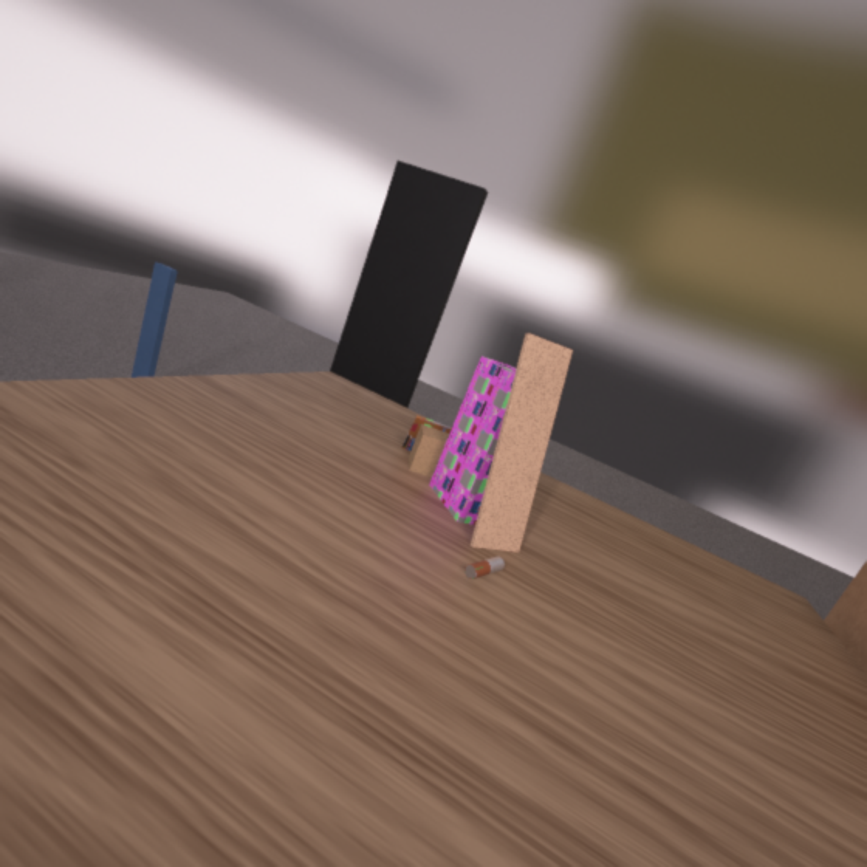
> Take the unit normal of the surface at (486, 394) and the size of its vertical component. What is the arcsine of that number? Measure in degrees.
0
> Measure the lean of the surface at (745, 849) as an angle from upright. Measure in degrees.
90
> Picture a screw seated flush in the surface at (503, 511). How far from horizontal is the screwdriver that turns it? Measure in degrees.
15
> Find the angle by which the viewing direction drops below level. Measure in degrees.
15
